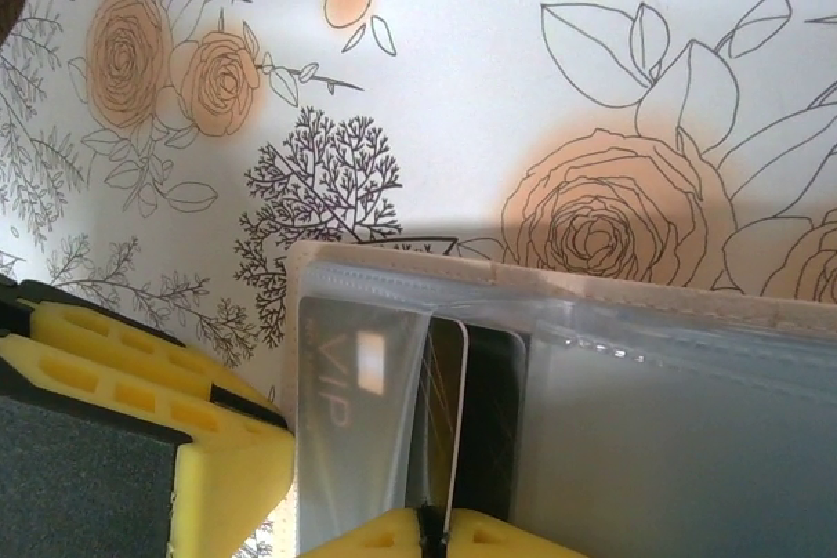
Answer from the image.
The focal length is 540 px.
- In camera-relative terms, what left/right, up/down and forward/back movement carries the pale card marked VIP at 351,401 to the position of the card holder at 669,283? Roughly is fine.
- 6 cm right; 2 cm up; 2 cm back.
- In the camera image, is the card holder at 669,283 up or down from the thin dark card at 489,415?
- Up.
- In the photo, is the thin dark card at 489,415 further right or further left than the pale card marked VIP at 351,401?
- Right.
